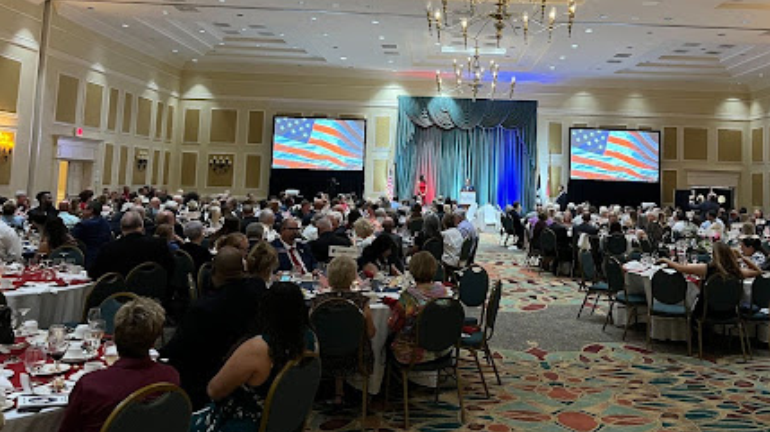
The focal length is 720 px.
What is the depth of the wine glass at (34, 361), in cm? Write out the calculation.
Opposite edges: (31, 345), (31, 374)
Physical span ≈ 13.9 cm
Span in the image = 374 - 345 = 29 px
Distance = focal length * physical span / span in the image = 720 * 13.9 / 29 = 345.1 cm
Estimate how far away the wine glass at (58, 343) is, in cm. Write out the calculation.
Opposite edges: (57, 324), (57, 359)
Physical span ≈ 17.4 cm
Span in the image = 359 - 324 = 35 px
Distance = focal length * physical span / span in the image = 720 * 17.4 / 35 = 357.9 cm
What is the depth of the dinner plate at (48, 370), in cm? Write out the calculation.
Opposite edges: (31, 369), (70, 369)
Physical span ≈ 17.7 cm
Span in the image = 70 - 31 = 39 px
Distance = focal length * physical span / span in the image = 720 * 17.7 / 39 = 326.8 cm
